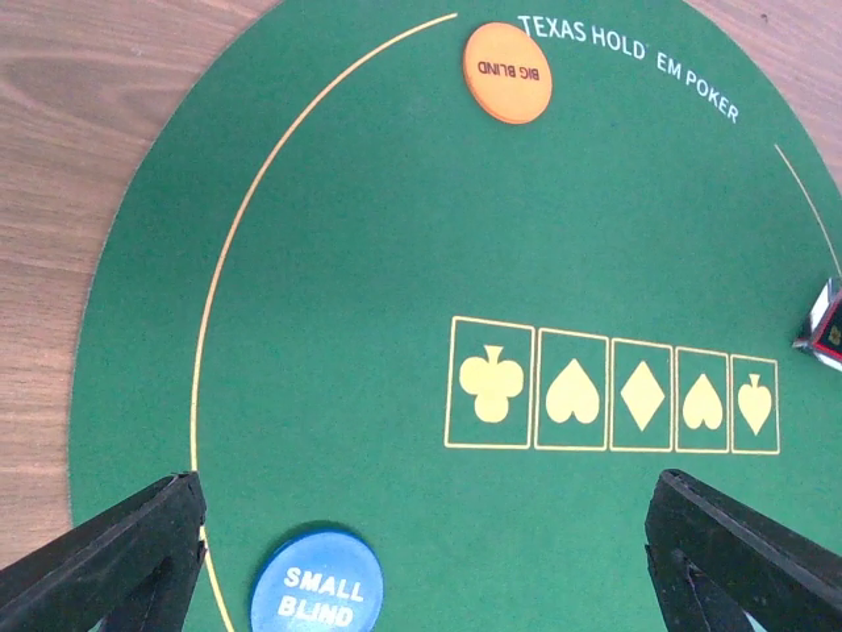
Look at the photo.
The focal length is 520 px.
**If the orange disc at (504, 65) and the blue disc at (320, 585) traded places, would the orange disc at (504, 65) then be on the right or left of the blue disc at (320, 585) in the photo?**
left

**A mislabeled point sits on the blue disc at (320, 585) although it was supposed to mark the orange disc at (504, 65). Is the mistake an offset to the right or left?**
left

